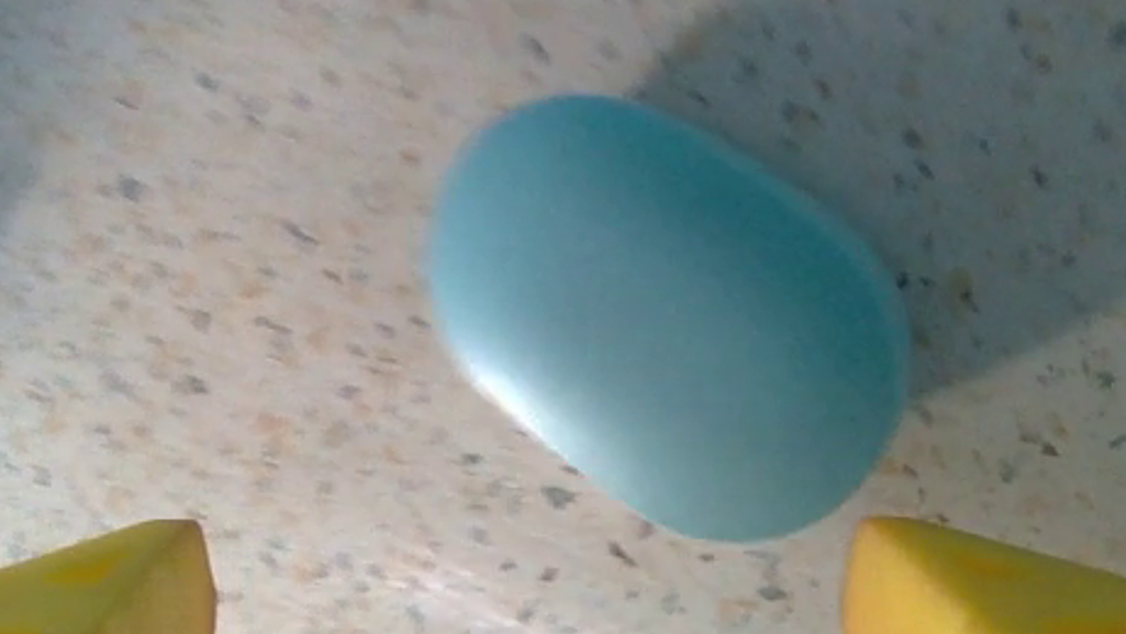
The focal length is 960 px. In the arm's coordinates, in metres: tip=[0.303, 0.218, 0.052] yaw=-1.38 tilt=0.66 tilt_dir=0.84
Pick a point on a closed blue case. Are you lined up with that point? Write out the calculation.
Closed blue case: at (669, 318)
Where the gripper would land if it went straight down: (595, 523)
Gap right in the picture: about 0.010 m
Gap up in the picture: about 0.024 m
Picture right, in the arm's axes = (cos(yaw), sin(yaw)) = (cos(-1.38), sin(-1.38)) = (0.190, -0.982)
Picture up, in the arm's axes = (-sin(yaw), cos(yaw)) = (0.982, 0.190)
Move = gap right * picture right + gap up * picture up = 0.010 * (0.190, -0.982) + 0.024 * (0.982, 0.190) = (0.025, -0.005) m
Goal = tip + move = (0.303, 0.218) + (0.025, -0.005) = (0.328, 0.213) m
Distance to move = sqrt(0.025^2 + (-0.005)^2) = 0.025 m
Lined up (within 0.02 m)? 0.025 >= 0.02, so no
